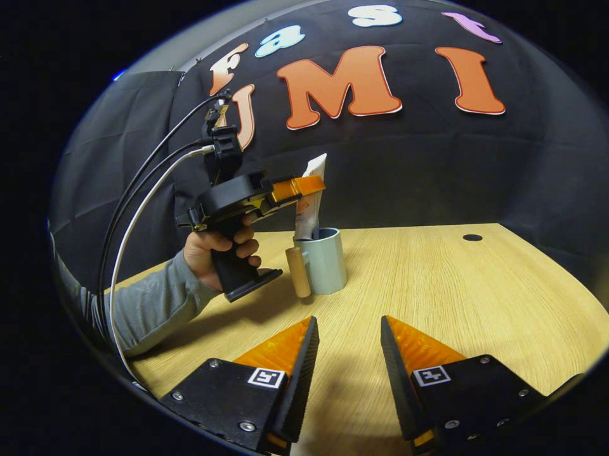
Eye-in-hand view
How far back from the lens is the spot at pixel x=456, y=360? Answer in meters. 0.060 meters
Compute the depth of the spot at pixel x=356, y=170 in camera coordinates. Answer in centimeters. 56.2 centimeters
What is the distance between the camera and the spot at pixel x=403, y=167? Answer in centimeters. 49.4 centimeters
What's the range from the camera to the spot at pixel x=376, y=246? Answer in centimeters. 46.4 centimeters
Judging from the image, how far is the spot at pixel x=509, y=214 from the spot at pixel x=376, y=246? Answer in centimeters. 44.8 centimeters
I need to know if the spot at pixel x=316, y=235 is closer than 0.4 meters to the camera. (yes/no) Yes
